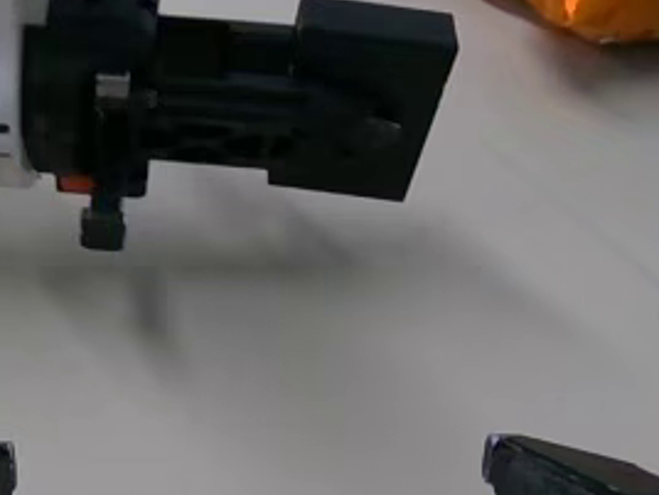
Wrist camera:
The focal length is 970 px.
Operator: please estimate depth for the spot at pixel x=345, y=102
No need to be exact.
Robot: 0.28 metres.
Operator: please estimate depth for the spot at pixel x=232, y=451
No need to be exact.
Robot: 0.27 metres.
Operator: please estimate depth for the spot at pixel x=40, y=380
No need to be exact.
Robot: 0.29 metres.
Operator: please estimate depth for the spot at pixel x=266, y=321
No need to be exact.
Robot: 0.31 metres.
